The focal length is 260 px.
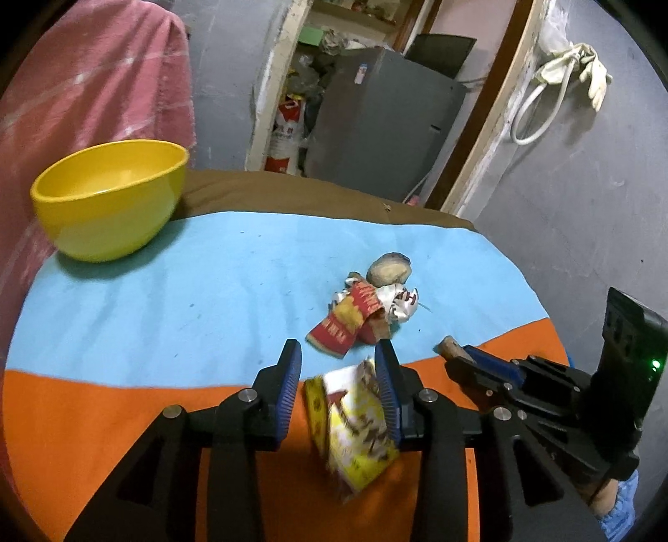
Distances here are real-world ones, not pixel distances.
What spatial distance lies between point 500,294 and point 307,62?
62.05 inches

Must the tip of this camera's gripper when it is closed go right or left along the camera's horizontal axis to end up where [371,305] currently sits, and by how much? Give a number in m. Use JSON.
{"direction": "right", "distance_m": 0.021}

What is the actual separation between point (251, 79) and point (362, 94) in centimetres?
55.7

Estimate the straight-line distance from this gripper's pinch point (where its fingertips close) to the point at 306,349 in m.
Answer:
0.026

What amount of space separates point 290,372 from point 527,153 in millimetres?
1013

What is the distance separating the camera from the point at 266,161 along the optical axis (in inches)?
55.32

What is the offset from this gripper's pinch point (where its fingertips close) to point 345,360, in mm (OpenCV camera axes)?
(7, 14, 20)

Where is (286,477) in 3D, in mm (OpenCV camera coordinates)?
(-22, 89, 89)

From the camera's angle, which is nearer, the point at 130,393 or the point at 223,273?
the point at 130,393

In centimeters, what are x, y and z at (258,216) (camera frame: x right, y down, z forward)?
(-6.7, -5.7, 21.3)

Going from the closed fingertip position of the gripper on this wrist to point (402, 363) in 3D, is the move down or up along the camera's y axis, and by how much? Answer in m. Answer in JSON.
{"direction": "down", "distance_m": 0.021}

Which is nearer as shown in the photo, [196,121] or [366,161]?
[196,121]

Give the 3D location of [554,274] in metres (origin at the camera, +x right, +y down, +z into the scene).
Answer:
(0.688, -0.019, 0.584)

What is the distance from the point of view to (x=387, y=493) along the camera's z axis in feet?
0.296

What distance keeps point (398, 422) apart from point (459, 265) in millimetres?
225

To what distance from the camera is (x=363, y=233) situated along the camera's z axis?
24.3 centimetres

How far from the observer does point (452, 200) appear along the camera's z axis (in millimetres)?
868

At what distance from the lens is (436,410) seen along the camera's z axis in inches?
2.67

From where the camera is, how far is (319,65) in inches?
42.33

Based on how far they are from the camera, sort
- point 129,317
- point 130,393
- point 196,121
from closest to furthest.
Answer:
point 130,393 < point 129,317 < point 196,121

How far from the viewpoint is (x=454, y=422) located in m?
0.061

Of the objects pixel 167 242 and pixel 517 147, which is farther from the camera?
pixel 517 147

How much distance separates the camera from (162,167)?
17.8 cm

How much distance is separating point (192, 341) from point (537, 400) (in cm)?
21.3

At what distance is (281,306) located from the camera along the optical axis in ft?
0.544

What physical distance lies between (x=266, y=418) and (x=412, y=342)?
136mm

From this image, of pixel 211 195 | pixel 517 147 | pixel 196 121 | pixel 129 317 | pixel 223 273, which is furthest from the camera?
pixel 517 147
